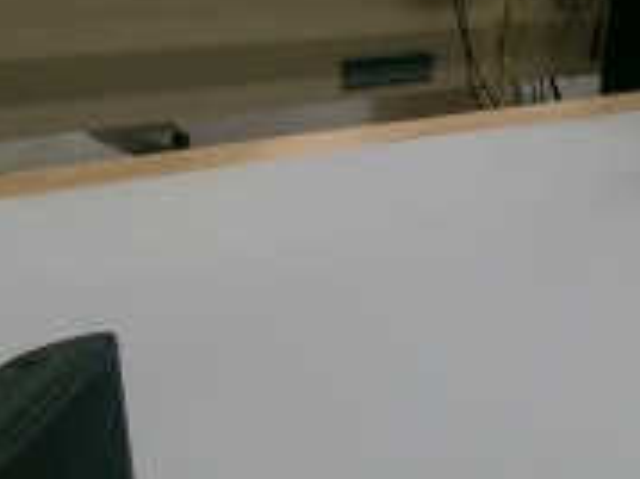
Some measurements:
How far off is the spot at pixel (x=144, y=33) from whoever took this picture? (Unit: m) ~1.431 meters
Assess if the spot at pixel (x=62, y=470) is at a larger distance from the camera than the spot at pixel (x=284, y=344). No
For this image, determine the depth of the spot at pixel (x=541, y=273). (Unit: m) ~0.326 meters
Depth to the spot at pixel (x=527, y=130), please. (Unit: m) ~0.505 meters
